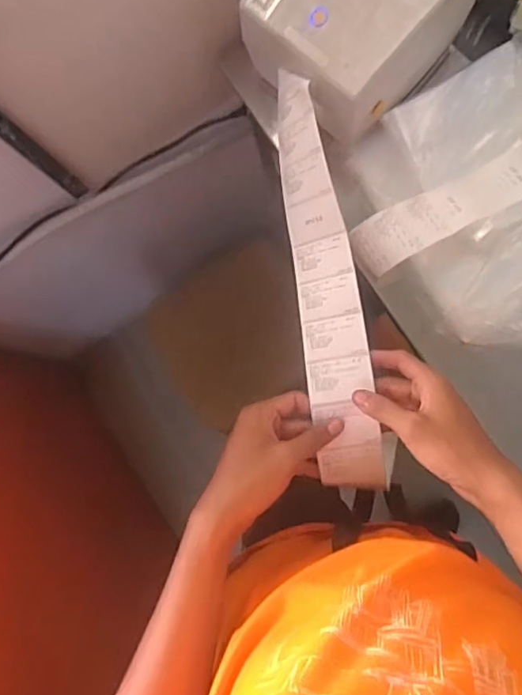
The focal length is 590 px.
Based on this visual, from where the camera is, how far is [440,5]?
56.0 cm

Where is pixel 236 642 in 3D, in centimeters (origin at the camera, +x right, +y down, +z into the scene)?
(-1.4, 21.4, 45.5)

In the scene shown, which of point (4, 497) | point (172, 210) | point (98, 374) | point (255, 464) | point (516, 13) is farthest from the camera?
point (98, 374)

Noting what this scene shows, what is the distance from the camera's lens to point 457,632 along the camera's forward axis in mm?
374

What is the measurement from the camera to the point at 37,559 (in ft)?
3.826

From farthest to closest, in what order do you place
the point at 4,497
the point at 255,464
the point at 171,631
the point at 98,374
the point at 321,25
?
the point at 98,374
the point at 4,497
the point at 321,25
the point at 255,464
the point at 171,631

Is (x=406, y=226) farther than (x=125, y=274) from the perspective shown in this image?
No

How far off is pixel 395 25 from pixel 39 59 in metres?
0.432

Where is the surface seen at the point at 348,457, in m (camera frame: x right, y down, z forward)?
(0.085, 0.102, 0.560)

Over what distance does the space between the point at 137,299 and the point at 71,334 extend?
0.154m

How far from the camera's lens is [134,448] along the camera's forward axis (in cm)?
142.9

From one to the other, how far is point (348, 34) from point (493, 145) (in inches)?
9.49

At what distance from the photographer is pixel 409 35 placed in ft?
1.840

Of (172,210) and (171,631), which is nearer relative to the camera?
(171,631)

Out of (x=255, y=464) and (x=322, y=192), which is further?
(x=322, y=192)

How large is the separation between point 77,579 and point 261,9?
108.6 cm

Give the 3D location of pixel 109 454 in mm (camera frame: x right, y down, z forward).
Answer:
(-325, 229, 1371)

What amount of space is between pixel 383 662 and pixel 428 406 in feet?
0.694

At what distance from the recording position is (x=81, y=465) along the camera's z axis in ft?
4.198

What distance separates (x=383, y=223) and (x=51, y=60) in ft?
1.497

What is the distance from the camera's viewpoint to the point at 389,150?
0.686m

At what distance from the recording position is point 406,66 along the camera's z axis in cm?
63.4

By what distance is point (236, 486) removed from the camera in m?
0.510
